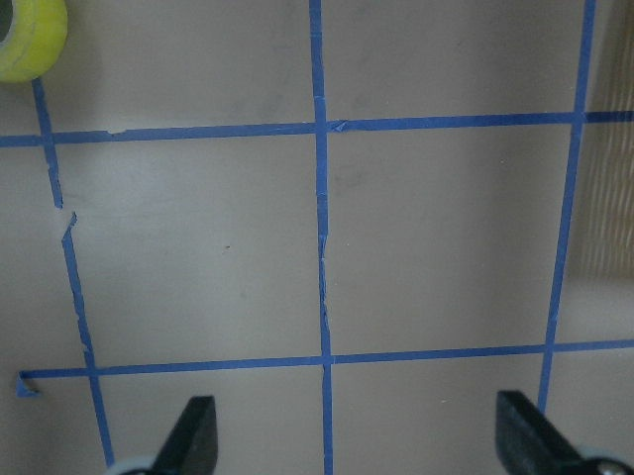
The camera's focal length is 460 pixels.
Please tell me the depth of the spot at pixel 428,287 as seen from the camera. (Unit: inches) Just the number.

18.4

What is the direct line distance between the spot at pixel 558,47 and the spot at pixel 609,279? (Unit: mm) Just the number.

239

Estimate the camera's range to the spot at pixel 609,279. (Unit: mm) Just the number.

473

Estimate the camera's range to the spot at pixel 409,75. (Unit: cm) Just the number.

40.7

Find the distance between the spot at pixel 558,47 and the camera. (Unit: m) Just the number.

0.404

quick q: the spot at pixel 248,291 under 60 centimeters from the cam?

yes

